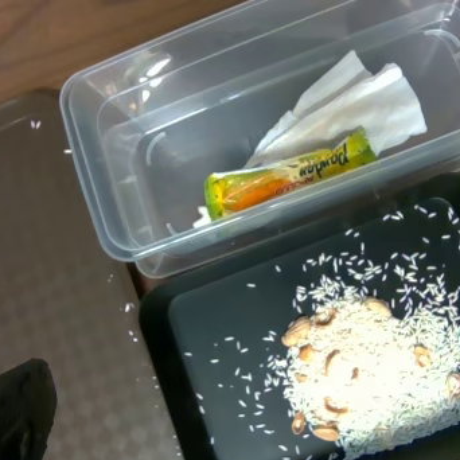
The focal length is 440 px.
Lining my fingers up with the crumpled white paper scrap at (355, 100) takes a sideways move of 6.9 cm to the right.
Along the gripper's pointing direction, the glossy black tray at (202, 338) lies ahead of the fingertips by 21.6 cm.
Measured from the fingertips, the green-and-yellow wrapper at (295, 172) is 25.4 cm away.
The lateral offset of the glossy black tray at (202, 338) from the gripper fingertips is 5.1 cm to the left.
Looking down the gripper's axis, the fingertips are behind the crumpled white paper scrap at (355, 100) by 28.2 cm.
